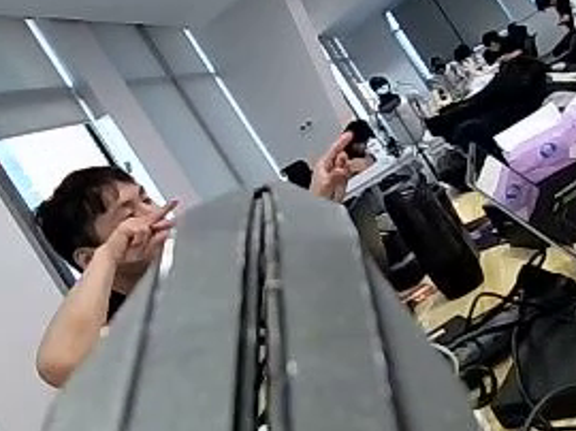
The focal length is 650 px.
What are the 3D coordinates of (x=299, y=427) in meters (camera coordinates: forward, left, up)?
(0.063, -0.001, -0.020)

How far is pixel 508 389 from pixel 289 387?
2.263ft

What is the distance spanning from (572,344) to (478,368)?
0.121 m

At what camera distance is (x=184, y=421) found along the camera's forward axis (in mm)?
65

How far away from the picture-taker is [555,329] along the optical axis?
0.749 metres

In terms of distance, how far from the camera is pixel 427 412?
0.218 ft

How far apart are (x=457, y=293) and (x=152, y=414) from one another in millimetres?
1099

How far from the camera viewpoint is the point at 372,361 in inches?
2.74

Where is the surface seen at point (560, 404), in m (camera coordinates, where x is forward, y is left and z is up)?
(0.638, -0.254, -0.175)

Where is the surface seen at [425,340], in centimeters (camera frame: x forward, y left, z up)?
(7.4, -1.5, -1.4)

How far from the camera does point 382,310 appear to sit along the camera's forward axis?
0.245 ft

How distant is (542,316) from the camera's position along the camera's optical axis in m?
0.791

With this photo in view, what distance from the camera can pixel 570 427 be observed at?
1.966 ft

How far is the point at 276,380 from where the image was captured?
0.221ft

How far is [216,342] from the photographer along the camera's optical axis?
71 millimetres
